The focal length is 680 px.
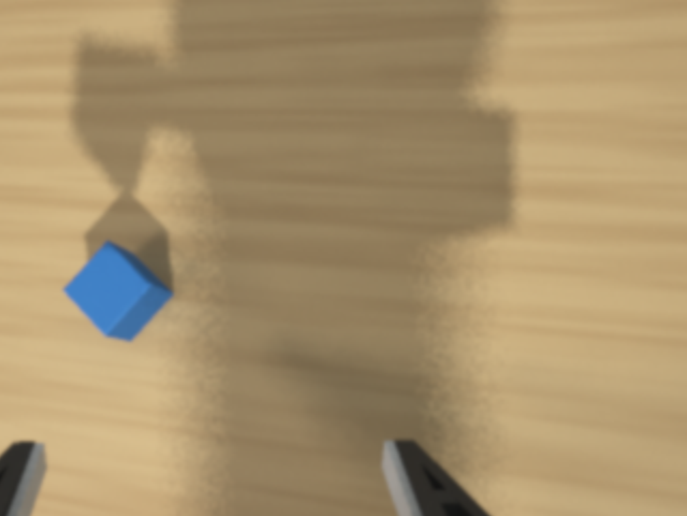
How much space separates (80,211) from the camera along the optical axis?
20.7 centimetres

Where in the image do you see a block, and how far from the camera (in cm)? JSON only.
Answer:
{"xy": [117, 293], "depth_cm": 18.0}

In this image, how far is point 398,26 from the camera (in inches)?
8.20

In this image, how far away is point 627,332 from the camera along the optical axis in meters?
0.19

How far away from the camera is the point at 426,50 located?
20.6 centimetres

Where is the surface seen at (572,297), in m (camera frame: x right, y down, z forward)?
(0.057, 0.010, 0.188)

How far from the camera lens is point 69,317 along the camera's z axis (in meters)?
0.20

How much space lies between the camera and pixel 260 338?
0.19 m

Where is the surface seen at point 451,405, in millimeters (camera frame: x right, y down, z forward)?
(26, 38, 186)

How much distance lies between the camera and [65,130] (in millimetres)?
213

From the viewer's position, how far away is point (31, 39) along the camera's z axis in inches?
8.72
